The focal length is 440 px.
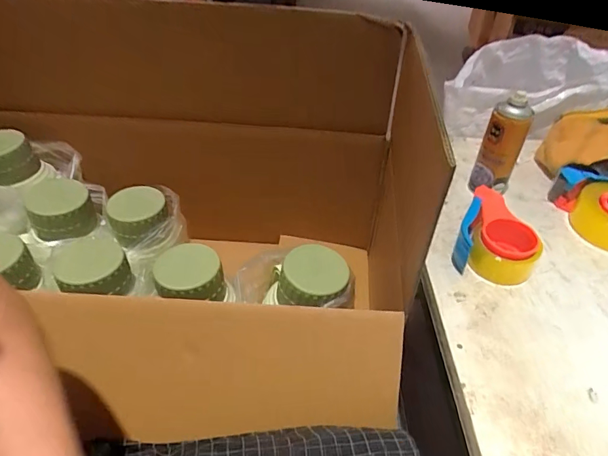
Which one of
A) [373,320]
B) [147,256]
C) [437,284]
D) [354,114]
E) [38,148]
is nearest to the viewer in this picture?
[373,320]

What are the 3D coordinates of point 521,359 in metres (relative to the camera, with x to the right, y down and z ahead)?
(0.268, 0.162, 0.526)

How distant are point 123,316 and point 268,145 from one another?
451 millimetres

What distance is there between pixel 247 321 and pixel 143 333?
0.125 meters

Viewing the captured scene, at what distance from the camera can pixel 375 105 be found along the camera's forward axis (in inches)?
40.64

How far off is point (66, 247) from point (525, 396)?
0.689 m

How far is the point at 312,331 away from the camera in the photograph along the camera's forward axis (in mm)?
516

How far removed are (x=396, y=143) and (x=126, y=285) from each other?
0.506 meters

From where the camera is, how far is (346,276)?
583 millimetres

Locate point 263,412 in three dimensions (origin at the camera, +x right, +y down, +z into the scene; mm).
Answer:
(-48, 224, 533)

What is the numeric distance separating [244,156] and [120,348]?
1.562 ft

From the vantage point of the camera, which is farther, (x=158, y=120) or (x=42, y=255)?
(x=158, y=120)

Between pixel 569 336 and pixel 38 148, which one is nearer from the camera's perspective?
pixel 569 336

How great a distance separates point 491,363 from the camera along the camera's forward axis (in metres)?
0.523

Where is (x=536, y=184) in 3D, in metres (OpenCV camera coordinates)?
(0.438, -0.082, 0.802)

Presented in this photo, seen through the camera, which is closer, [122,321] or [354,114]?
[122,321]

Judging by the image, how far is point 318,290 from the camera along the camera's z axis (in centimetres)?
56.6

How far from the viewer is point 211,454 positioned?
42.5 centimetres

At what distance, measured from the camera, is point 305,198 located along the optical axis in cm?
103.3

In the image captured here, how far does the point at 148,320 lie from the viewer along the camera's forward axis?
0.525m

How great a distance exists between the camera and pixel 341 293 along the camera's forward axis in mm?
567

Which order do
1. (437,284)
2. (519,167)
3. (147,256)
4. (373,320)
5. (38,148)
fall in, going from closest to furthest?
(373,320) → (437,284) → (147,256) → (519,167) → (38,148)

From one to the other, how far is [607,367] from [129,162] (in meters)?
0.940
